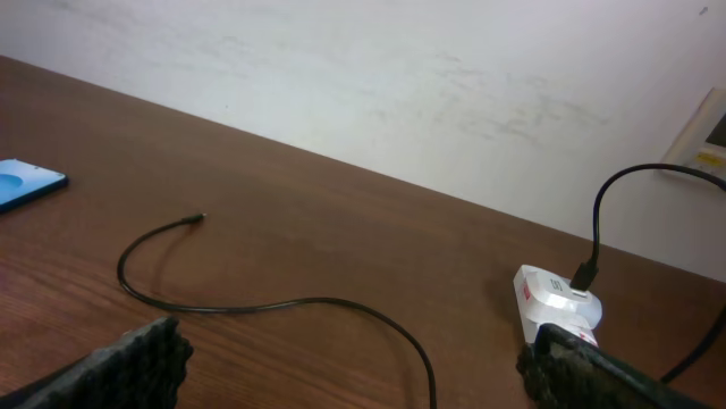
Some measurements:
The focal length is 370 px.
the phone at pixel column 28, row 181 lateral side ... left
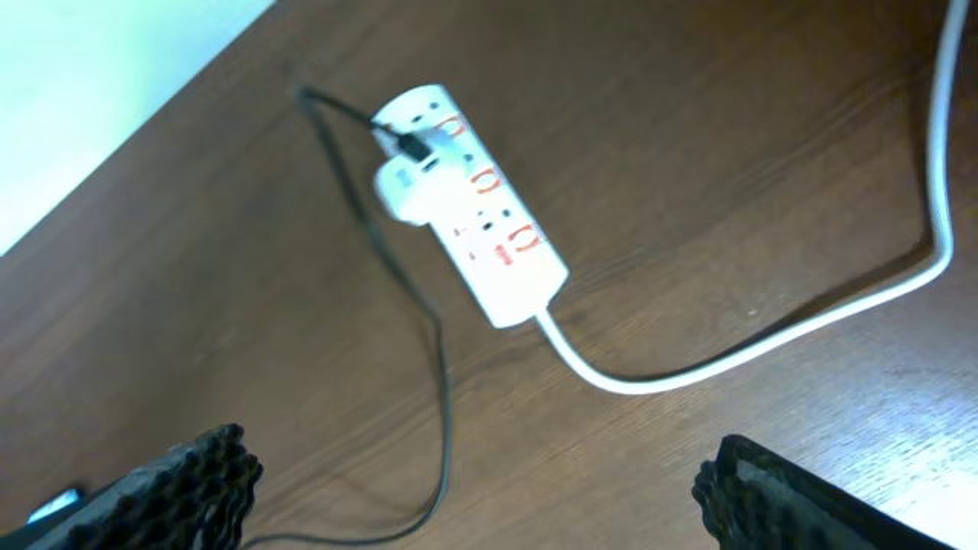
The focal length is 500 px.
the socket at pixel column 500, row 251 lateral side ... right
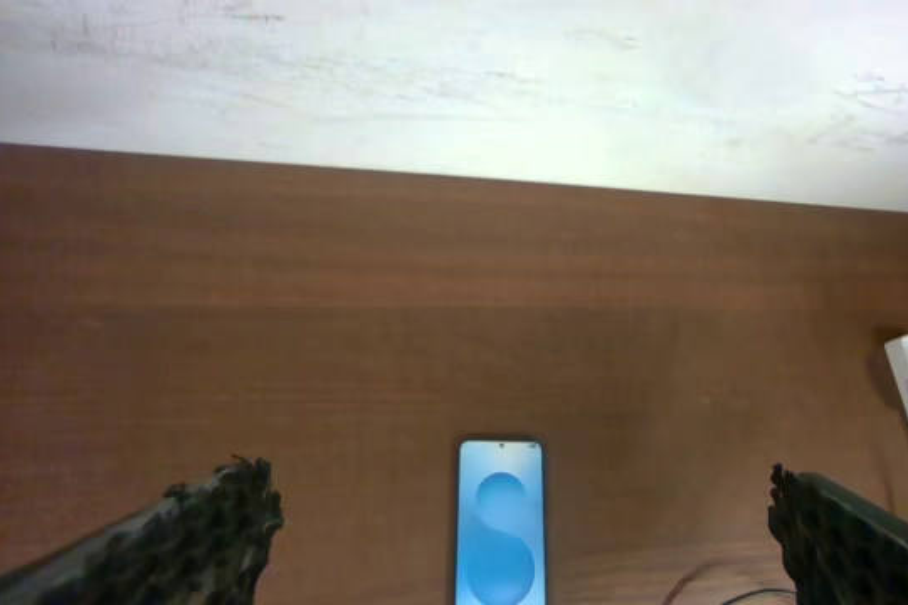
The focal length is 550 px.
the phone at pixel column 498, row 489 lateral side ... left
